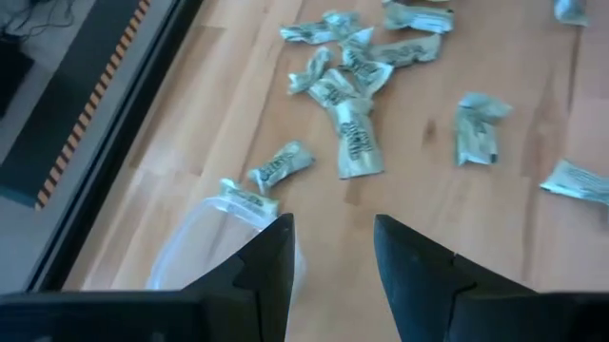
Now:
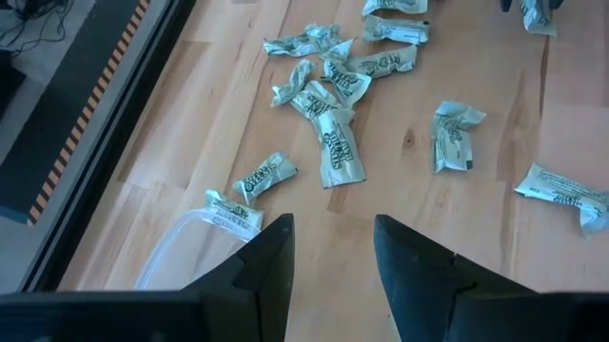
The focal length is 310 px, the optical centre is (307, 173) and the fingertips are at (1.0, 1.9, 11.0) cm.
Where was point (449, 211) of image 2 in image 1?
[471, 205]
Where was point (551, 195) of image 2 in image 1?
[579, 191]
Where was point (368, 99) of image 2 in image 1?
[388, 89]
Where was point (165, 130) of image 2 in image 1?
[179, 115]
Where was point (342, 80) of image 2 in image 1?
[361, 69]
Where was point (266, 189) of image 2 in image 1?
[282, 178]
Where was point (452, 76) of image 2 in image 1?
[477, 67]
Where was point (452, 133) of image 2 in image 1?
[476, 125]
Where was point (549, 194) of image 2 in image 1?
[577, 190]
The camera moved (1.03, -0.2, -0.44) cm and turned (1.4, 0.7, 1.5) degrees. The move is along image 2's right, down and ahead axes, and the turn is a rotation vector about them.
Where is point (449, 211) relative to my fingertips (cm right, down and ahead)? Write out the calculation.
In image 1: (471, 205)
Lens distortion: small
Corrected for the turn = (471, 205) rotated by (-1.4, -0.7, -1.5) degrees = (467, 208)
Shift in x = 467 − 449 = 18 px
Pixels from centre = 467 − 307 = 160 px
Depth = (focal length × move right − pixels from centre × move ahead) / shift = (310 × 1.03 − 160 × (-0.44)) / 18 = (319.3 − (-70.4)) / 18 = 389.7 / 18 = 21.6 cm
Right of the camera = (x − centre x) × depth / focal length = (449 − 307) × 21.6 / 310 = 9.9 cm
Down from the camera = (y − centre y) × depth / focal length = (211 − 173) × 21.6 / 310 = 2.6 cm
Offset = (right, down, depth) − fingertips = (9.9, 2.6, 21.6) − (1.0, 1.9, 11.0) = (8.9, 0.7, 10.6) cm
If I closed now, would that point be between the fingertips? no
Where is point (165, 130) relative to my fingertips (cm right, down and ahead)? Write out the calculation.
In image 1: (179, 115)
Lens distortion: small
Corrected for the turn = (179, 115) rotated by (-1.4, -0.7, -1.5) degrees = (174, 126)
Shift in x = 174 − 165 = 9 px, too small to triangulate
Depth by eye ≈ 31.0 cm
Right of the camera ≈ -14.4 cm
Down from the camera ≈ -4.4 cm
Offset = (right, down, depth) − fingertips = (-14.4, -4.4, 31.0) − (1.0, 1.9, 11.0) = (-15.4, -6.3, 20.0) cm
If I closed now, would that point be between the fingertips? no
